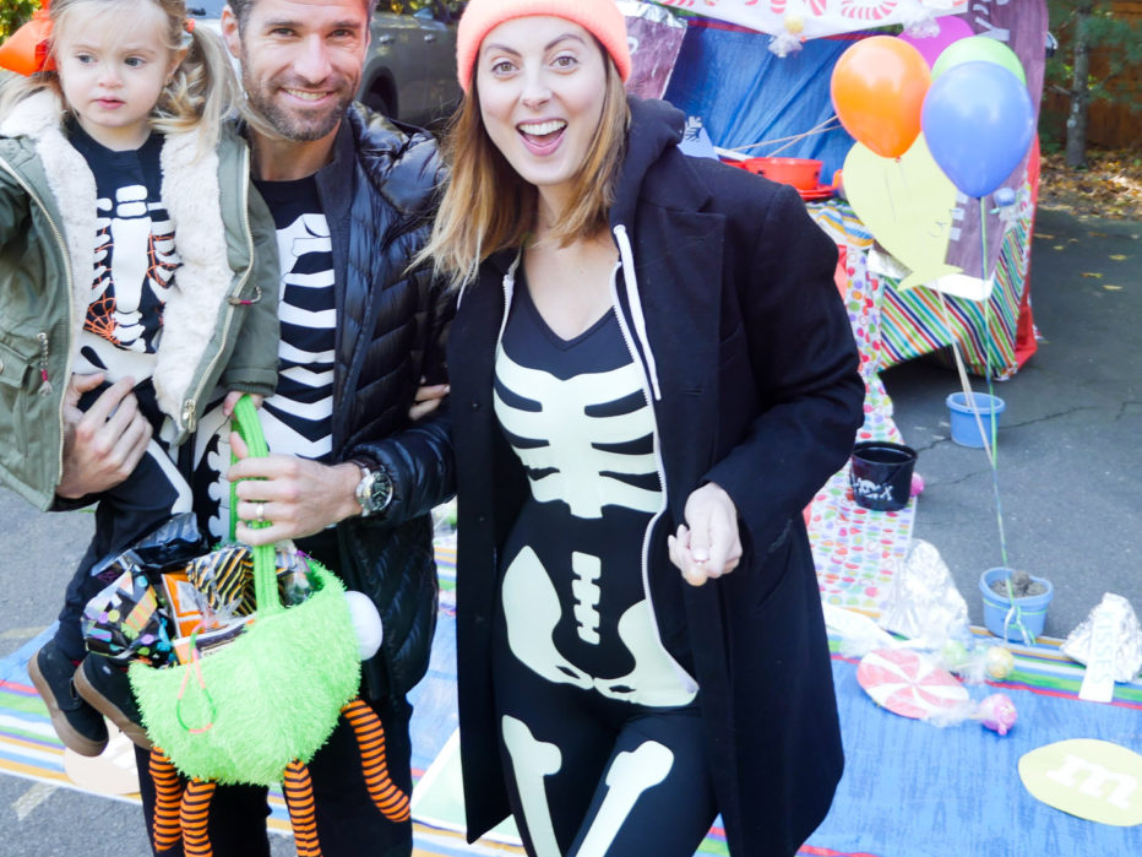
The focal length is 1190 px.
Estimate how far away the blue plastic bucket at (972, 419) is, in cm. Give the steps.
Edge pixels: (946, 406), (1005, 406)
Real size ≈ 27.3 cm
Size in the image = 1005 - 946 = 59 px
Depth = focal length · real size / size in the image = 1190 · 27.3 / 59 = 550.6 cm
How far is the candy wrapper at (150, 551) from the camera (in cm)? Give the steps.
Edge pixels: (93, 577), (194, 513)
Real size ≈ 18.1 cm
Size in the image = √((194 - 93)² + (577 - 513)²) = 120 px
Depth = focal length · real size / size in the image = 1190 · 18.1 / 120 = 179.5 cm
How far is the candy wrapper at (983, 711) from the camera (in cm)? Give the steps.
Edge pixels: (930, 714), (1014, 726)
Real size ≈ 24.8 cm
Size in the image = √((1014 - 930)² + (726 - 714)²) = 85 px
Depth = focal length · real size / size in the image = 1190 · 24.8 / 85 = 347.2 cm
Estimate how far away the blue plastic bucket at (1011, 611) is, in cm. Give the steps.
Edge pixels: (1016, 570), (1016, 643)
Real size ≈ 24.1 cm
Size in the image = 643 - 570 = 73 px
Depth = focal length · real size / size in the image = 1190 · 24.1 / 73 = 392.9 cm
